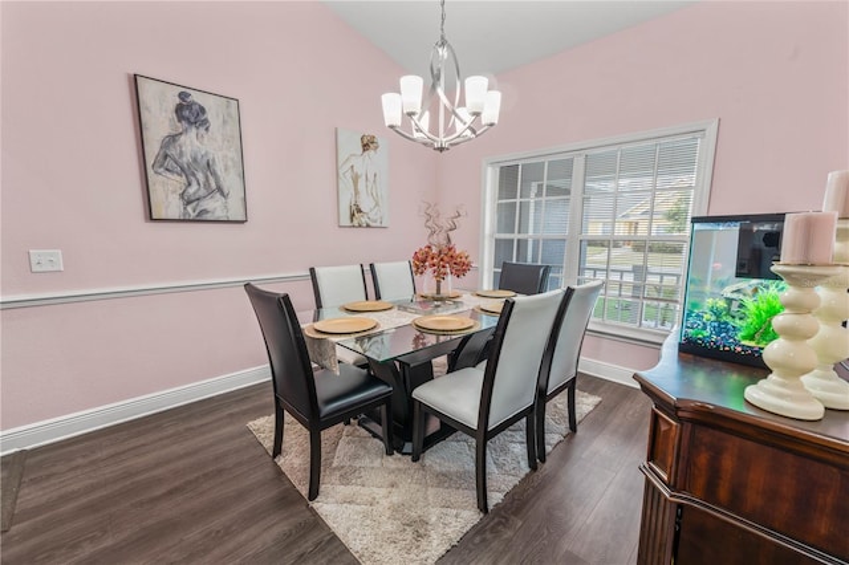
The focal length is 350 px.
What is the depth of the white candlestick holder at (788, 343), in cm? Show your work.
Opposite edges: (799, 265), (783, 417)
Actual size ~ 33.1 cm
Size in pixels = sqrt((799 - 783)**2 + (417 - 265)**2) = 153 px
Depth = focal length * actual size / size in pixels = 350 * 33.1 / 153 = 75.7 cm
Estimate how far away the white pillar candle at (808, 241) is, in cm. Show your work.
Opposite edges: (781, 238), (835, 238)
Actual size ~ 11.4 cm
Size in pixels = 835 - 781 = 54 px
Depth = focal length * actual size / size in pixels = 350 * 11.4 / 54 = 73.9 cm
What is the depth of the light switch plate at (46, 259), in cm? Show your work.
Opposite edges: (29, 261), (63, 261)
Actual size ~ 19.2 cm
Size in pixels = 63 - 29 = 34 px
Depth = focal length * actual size / size in pixels = 350 * 19.2 / 34 = 197.6 cm
